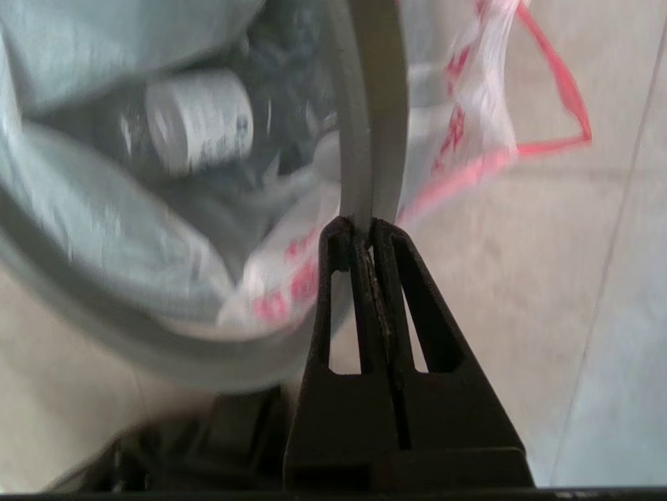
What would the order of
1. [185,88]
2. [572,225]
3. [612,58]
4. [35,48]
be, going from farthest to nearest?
1. [572,225]
2. [612,58]
3. [185,88]
4. [35,48]

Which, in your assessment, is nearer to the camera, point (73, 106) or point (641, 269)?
point (73, 106)

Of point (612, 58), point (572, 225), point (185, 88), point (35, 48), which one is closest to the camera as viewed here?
point (35, 48)

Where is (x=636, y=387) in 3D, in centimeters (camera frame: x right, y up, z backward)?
(36.0, -16.3, -52.6)

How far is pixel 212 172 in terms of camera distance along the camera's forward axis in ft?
0.93

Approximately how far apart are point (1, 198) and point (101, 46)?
0.09m

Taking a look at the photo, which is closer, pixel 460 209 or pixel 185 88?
pixel 185 88

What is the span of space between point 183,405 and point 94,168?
55.2cm

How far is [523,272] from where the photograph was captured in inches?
19.42

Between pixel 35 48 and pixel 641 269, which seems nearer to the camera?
pixel 35 48

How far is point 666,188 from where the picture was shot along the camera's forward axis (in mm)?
426

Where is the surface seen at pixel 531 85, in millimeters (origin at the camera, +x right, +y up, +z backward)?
(183, 152, -411)

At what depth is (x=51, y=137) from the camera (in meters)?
0.22

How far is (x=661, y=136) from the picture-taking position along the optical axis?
1.337 ft

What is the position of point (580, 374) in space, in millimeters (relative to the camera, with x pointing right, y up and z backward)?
(297, -148, -533)

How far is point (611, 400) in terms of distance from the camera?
540mm

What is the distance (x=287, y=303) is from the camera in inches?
8.12

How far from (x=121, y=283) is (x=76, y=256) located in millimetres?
27

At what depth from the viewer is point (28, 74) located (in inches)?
8.12

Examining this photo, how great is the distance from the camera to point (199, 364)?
208mm

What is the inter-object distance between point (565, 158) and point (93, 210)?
41.0cm

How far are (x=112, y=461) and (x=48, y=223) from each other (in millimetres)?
333

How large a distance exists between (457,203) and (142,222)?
340 millimetres
